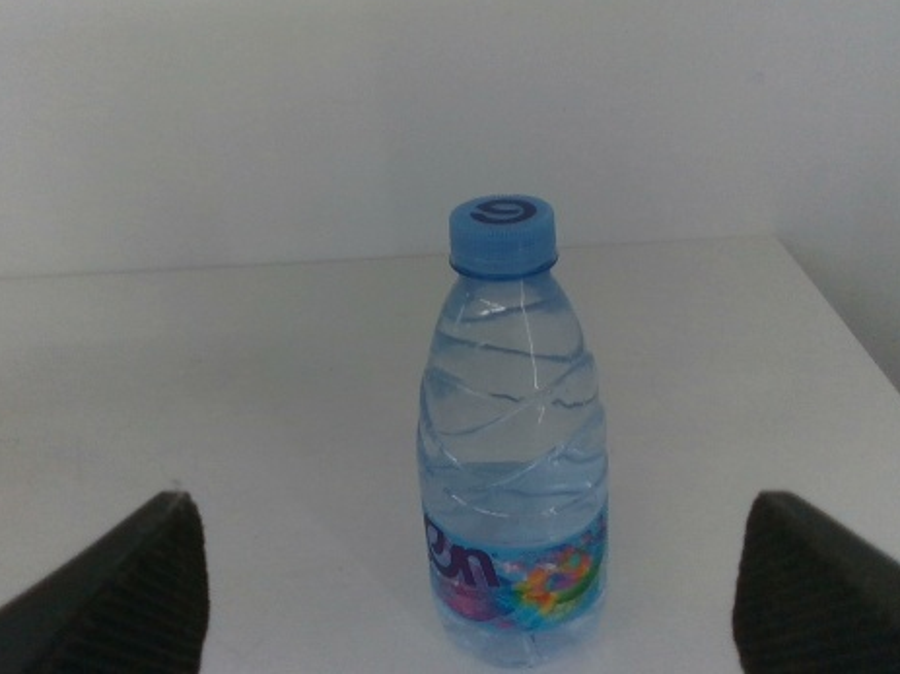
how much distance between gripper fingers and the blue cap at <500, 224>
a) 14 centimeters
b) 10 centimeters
a
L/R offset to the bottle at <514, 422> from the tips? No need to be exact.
Right 2 centimeters
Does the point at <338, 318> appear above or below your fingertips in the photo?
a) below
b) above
b
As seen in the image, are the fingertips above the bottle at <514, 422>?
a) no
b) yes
a
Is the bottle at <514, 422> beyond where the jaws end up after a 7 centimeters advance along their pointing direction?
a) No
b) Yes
b
